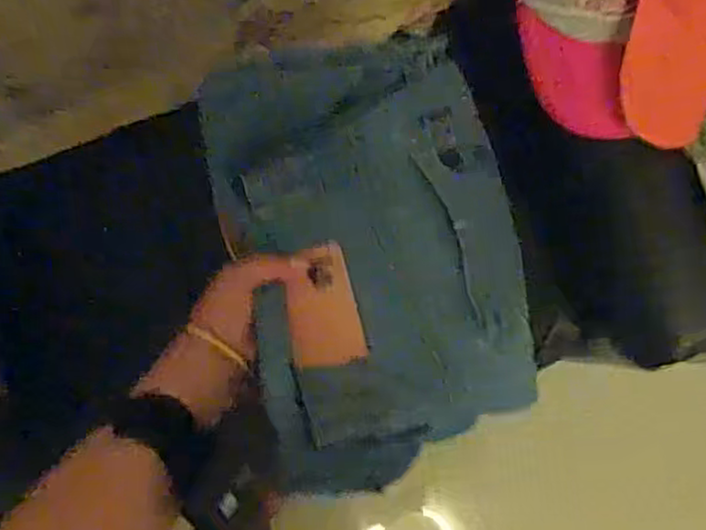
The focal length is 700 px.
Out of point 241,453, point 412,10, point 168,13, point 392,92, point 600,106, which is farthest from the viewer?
point 412,10

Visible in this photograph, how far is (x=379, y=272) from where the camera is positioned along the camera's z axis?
1.649 feet

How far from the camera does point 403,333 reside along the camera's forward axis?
0.50 meters

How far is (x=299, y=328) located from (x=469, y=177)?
162 mm

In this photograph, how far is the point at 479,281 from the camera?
0.50m

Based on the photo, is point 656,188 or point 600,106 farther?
point 656,188

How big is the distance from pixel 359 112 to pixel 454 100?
0.226 ft

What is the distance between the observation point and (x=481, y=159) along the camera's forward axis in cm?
50.9

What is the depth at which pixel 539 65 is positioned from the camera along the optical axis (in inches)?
24.89

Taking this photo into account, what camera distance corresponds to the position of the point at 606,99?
616 mm

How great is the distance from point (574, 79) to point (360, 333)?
0.31 meters

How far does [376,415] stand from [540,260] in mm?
442

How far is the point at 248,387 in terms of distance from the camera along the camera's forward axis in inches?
18.59

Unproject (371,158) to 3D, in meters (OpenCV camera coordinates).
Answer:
(0.013, -0.075, 0.500)

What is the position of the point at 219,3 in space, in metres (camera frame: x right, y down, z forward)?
(-0.131, -0.255, 0.688)

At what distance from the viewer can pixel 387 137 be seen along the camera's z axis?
0.50 m

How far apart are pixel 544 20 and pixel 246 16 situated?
0.29 m

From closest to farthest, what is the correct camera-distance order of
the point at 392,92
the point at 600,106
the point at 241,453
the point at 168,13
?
the point at 241,453 → the point at 392,92 → the point at 600,106 → the point at 168,13

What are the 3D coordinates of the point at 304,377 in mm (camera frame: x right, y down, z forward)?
(-34, 78, 486)

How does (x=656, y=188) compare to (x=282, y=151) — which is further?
(x=656, y=188)

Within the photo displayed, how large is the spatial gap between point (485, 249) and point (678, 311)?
41.2cm

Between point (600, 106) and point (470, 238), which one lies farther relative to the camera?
point (600, 106)

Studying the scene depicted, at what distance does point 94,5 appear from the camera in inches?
26.18
